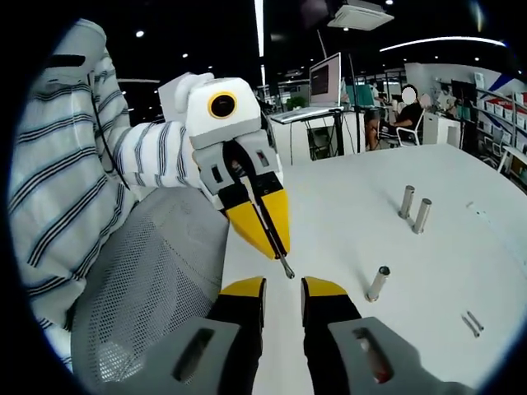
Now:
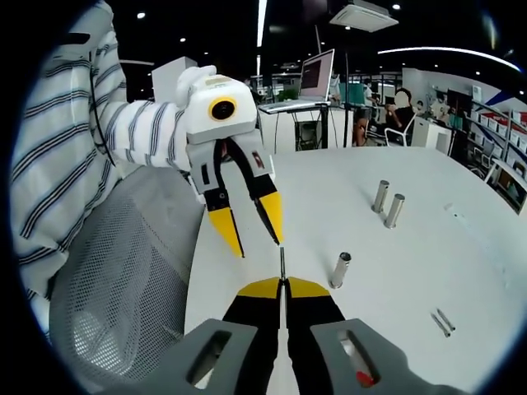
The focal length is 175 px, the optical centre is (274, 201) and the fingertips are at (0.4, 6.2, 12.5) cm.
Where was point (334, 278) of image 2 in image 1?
[371, 292]
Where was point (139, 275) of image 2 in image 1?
[165, 298]
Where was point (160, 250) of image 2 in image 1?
[186, 271]
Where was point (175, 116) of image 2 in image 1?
[180, 132]
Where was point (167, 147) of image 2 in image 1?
[176, 165]
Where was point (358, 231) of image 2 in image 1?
[388, 240]
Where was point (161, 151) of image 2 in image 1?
[171, 170]
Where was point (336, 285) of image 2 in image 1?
[372, 298]
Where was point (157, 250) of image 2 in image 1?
[182, 271]
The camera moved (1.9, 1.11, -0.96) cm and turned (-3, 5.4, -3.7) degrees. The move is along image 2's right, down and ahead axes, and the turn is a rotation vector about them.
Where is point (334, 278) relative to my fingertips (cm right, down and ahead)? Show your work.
Match in image 1: (371, 292)
Lens distortion: too large to triangulate
Depth by eye ≈ 19.2 cm
Right of the camera ≈ 7.4 cm
Down from the camera ≈ 9.5 cm
From the fingertips = (right, down, depth) - fingertips = (7.4, 9.5, 19.2) - (0.4, 6.2, 12.5) = (7.0, 3.3, 6.7) cm
Between the fingers? no
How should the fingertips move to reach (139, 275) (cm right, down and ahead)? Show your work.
Match in image 1: (165, 298)
Lens distortion: too large to triangulate
Depth by eye ≈ 18.3 cm
Right of the camera ≈ -20.0 cm
Down from the camera ≈ 10.9 cm
From the fingertips = (right, down, depth) - fingertips = (-20.0, 10.9, 18.3) - (0.4, 6.2, 12.5) = (-20.4, 4.7, 5.8) cm
Between the fingers? no
